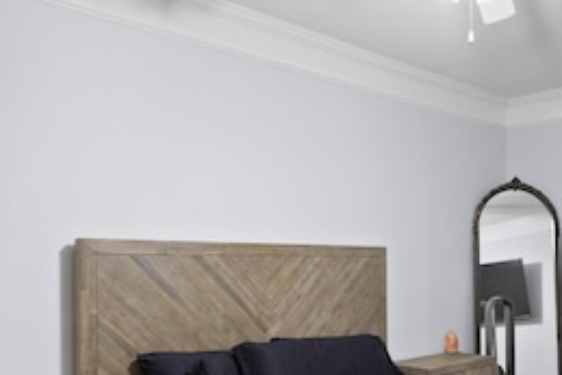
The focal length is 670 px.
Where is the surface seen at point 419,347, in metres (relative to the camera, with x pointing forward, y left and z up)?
(4.61, -0.99, -1.15)

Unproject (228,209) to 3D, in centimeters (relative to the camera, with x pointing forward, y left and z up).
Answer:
(377, 26, -13)

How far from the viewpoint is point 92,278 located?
3155 millimetres

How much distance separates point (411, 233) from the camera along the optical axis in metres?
4.66

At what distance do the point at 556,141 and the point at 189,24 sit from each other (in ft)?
9.60

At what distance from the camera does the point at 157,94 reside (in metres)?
3.57

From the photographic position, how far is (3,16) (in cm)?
317

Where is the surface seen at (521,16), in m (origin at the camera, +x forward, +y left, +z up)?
(3.64, -1.32, 0.94)

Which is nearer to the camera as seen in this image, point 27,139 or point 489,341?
point 27,139

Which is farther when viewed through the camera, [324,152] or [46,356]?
[324,152]

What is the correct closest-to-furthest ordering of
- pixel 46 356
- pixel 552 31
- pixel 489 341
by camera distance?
1. pixel 46 356
2. pixel 552 31
3. pixel 489 341

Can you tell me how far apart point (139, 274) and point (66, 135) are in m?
0.69

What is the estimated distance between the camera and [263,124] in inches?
156

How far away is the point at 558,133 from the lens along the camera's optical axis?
16.4 ft

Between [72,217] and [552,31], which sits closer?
[72,217]

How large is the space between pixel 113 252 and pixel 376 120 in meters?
2.04

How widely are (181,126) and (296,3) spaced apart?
0.88 meters

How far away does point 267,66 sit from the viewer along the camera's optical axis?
402cm

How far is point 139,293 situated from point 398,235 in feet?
6.40

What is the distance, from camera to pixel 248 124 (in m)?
3.90

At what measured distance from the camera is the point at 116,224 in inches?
132

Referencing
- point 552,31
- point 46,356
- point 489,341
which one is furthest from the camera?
point 489,341

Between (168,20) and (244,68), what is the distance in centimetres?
48
